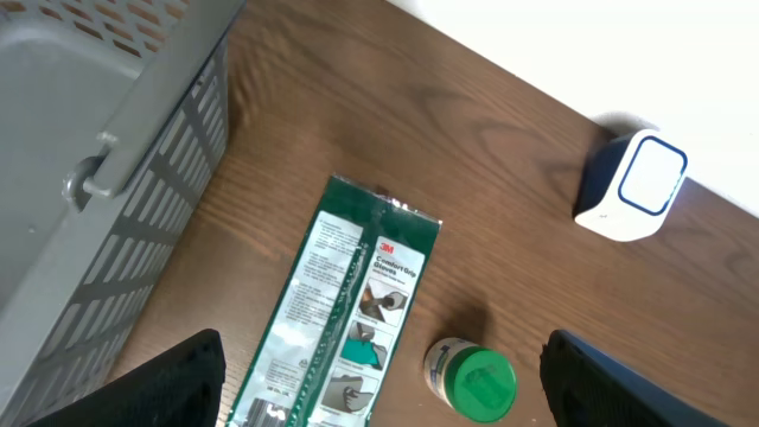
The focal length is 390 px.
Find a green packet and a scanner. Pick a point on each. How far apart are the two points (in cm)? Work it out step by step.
Green packet: pixel (345, 310), depth: about 40.5 cm
Scanner: pixel (631, 186), depth: about 45.7 cm
Offset across the image: about 36.2 cm
Depth offset = 45.7 - 40.5 = 5.2 cm
Straight-line distance = sqrt(offset across the image^2 + depth offset^2) = sqrt(36.2^2 + 5.2^2) = 36.6 cm
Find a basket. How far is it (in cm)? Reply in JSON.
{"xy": [108, 178], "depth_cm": 13.4}
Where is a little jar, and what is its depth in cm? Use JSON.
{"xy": [473, 380], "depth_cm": 35.8}
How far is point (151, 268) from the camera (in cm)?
29.3
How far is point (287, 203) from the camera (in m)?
0.42
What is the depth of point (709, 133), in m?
0.48
